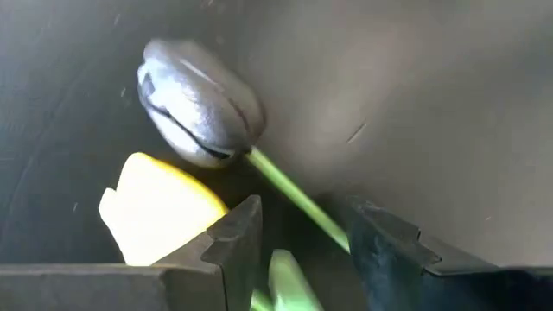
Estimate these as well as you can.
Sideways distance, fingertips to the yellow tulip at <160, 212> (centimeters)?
4.9 cm left
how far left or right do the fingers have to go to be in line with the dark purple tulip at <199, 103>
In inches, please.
1.5 in left
